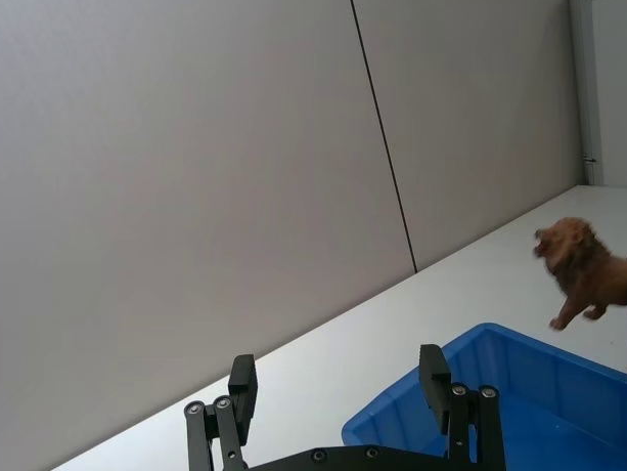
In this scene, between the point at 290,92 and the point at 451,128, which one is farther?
the point at 451,128

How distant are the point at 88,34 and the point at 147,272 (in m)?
0.263

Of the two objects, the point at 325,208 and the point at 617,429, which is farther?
the point at 325,208

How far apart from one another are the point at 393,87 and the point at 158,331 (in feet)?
1.501

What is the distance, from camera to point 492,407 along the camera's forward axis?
14.7cm

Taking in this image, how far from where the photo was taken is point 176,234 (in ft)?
1.573

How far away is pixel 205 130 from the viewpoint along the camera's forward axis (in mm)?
477

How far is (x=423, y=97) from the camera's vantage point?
0.603 meters

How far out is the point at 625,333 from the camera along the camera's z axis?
41.0 centimetres

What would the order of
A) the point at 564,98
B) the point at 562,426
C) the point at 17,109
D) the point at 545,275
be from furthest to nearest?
1. the point at 564,98
2. the point at 545,275
3. the point at 17,109
4. the point at 562,426

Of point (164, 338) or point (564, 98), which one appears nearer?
point (164, 338)

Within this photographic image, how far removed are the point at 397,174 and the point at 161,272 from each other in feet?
1.182

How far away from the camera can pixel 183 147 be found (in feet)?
1.542

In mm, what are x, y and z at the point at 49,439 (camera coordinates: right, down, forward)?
(-296, 229, 454)

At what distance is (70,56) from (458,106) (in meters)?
0.532

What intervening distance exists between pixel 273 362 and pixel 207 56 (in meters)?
0.387

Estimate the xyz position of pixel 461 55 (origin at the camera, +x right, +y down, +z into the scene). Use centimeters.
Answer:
(23.1, -28.0, 61.6)

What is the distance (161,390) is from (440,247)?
468 mm

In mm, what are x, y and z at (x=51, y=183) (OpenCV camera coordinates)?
(-273, -54, 417)

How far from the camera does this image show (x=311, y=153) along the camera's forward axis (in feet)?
1.776

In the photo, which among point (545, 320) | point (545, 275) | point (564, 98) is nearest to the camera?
point (545, 320)

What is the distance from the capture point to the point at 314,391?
459 millimetres

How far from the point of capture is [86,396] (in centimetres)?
46.4
